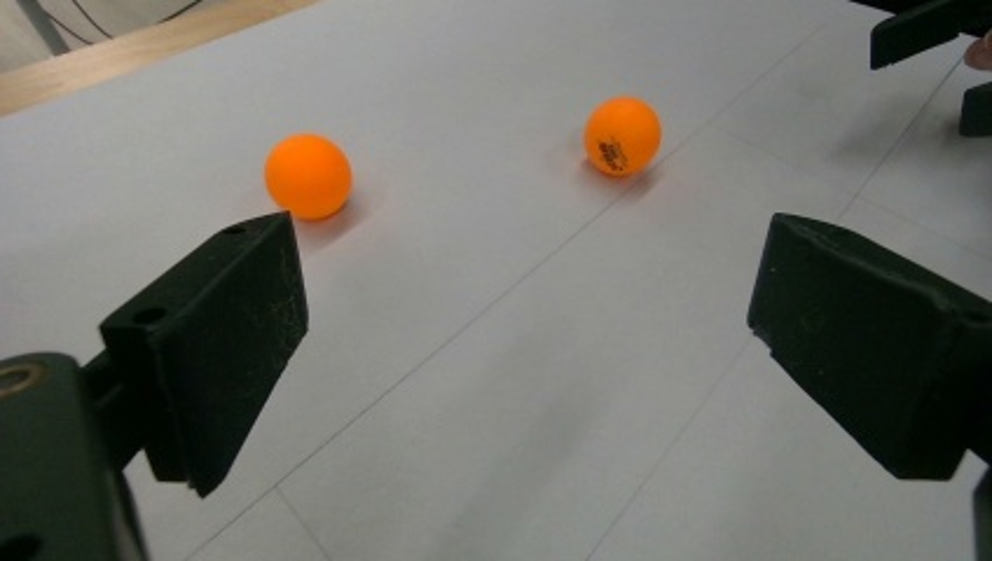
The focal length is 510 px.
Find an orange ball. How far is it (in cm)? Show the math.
Location: (307, 169)
Edge pixels: (265, 176), (349, 176)
Size in pixels = 349 − 265 = 84 px
Real size ≈ 3.7 cm
Depth = focal length × real size ÷ size in pixels = 510 × 3.7 ÷ 84 = 22.5 cm
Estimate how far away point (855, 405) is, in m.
0.074
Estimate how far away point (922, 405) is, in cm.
6.5
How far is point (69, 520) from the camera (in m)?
0.042
